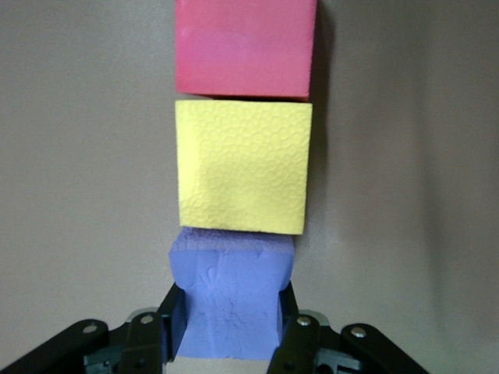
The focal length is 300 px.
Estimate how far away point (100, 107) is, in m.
0.191
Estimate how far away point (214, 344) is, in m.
0.144
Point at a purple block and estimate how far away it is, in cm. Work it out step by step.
Position in the image: (231, 288)
Endpoints: (223, 357), (233, 232)
Apparent size = √((233 − 223)² + (357 − 232)²) = 125 px
Actual size ≈ 6.1 cm
Distance = focal length × actual size / apparent size = 300 × 6.1 / 125 = 14.6 cm
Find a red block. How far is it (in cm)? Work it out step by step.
Position in the image: (244, 47)
Endpoints: (175, 49), (312, 49)
Apparent size = 312 − 175 = 137 px
Actual size ≈ 5.8 cm
Distance = focal length × actual size / apparent size = 300 × 5.8 / 137 = 12.7 cm
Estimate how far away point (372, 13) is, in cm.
17.3
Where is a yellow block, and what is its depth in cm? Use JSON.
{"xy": [244, 167], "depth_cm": 13.5}
